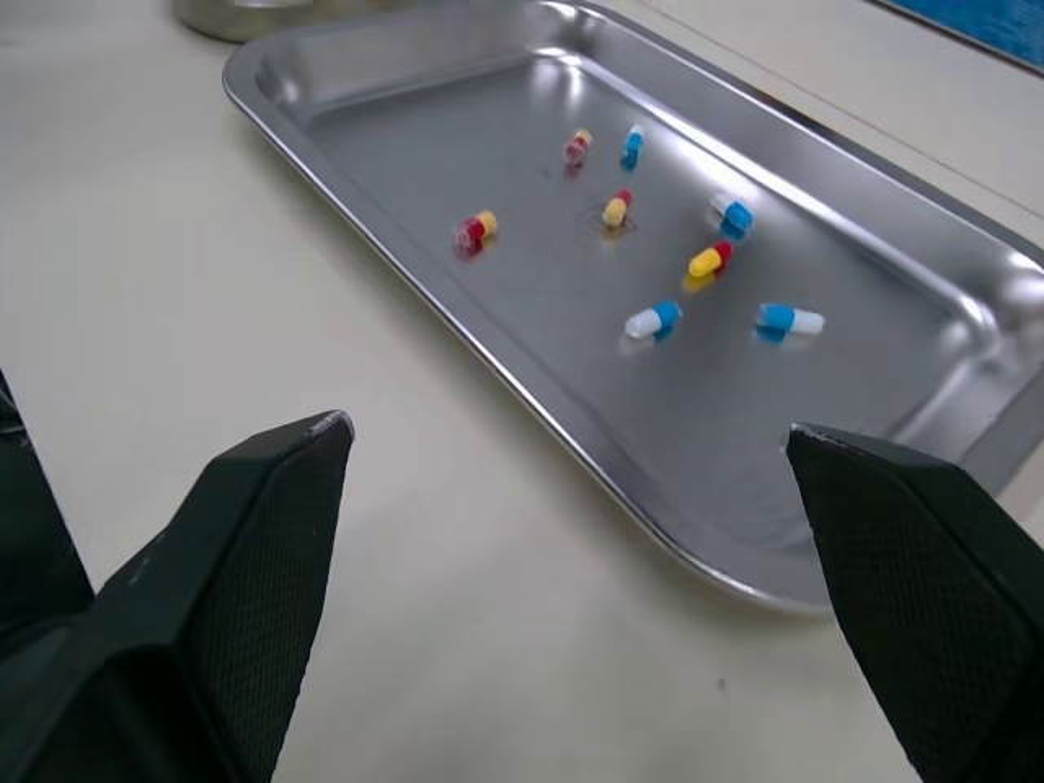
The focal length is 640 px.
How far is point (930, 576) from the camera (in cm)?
6.8
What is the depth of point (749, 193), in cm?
28.3
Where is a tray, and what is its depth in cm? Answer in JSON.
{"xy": [426, 118], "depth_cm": 28.5}
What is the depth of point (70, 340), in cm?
18.5
